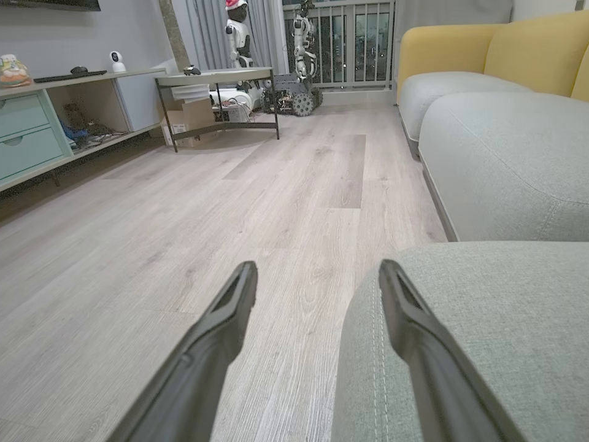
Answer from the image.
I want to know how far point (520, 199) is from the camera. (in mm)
495

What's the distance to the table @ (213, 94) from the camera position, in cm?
245.1

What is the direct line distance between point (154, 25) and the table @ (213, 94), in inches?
32.4

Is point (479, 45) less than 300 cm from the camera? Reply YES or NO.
YES

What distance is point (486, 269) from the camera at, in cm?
29.1

